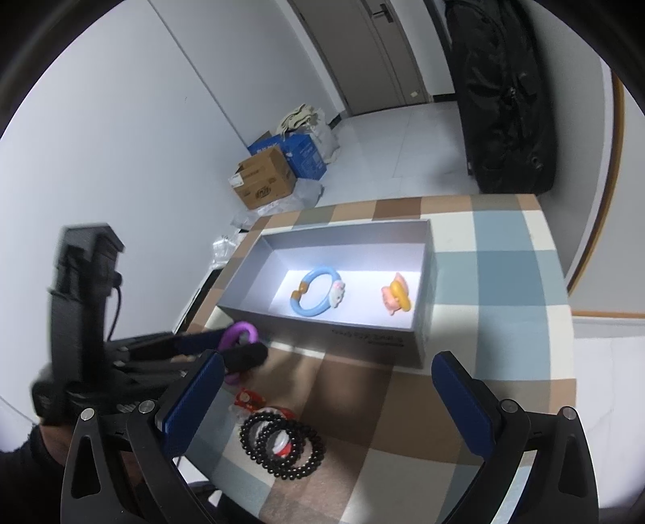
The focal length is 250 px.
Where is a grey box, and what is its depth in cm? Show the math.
Location: (366, 253)
Opposite edges: (319, 350), (336, 226)
Size in the image = sqrt((336 - 319)^2 + (350 - 226)^2) = 125 px
Actual size: about 10.9 cm
Depth = focal length * actual size / size in the image = 250 * 10.9 / 125 = 21.8 cm
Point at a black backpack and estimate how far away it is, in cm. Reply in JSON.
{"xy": [504, 139], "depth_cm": 27.7}
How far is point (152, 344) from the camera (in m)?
0.156
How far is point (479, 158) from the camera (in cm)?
36.2
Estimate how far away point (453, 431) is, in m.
0.129
